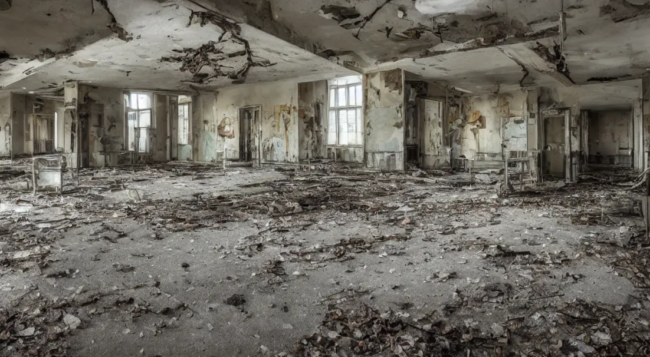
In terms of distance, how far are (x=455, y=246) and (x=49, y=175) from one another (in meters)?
6.90

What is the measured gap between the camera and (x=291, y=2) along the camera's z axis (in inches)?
265

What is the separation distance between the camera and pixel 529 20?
679 cm

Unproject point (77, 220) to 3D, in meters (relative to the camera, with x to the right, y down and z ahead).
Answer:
(-2.94, 0.50, 4.82)

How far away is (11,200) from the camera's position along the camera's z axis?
20.4ft

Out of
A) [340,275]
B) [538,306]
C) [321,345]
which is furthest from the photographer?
[340,275]

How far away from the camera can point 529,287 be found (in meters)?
2.76

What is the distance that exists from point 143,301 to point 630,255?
381cm

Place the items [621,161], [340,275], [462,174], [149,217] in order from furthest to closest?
[621,161] → [462,174] → [149,217] → [340,275]

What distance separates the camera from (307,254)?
3.52 m

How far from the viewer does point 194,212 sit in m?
5.37

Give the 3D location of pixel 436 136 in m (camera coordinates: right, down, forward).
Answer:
(3.52, -1.33, 13.13)

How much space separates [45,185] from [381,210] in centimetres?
597

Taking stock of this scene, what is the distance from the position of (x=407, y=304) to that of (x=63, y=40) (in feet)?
29.4

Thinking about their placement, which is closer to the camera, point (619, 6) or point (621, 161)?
point (619, 6)

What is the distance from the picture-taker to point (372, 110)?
11023mm

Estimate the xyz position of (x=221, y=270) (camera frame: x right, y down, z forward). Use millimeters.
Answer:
(-793, 703, 3124)

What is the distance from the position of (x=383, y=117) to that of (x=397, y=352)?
929 centimetres

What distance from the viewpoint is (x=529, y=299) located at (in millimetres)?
2562

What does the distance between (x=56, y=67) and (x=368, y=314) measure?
1128cm

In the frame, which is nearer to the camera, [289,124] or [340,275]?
[340,275]

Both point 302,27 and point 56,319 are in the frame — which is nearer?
point 56,319

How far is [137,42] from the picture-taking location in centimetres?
834
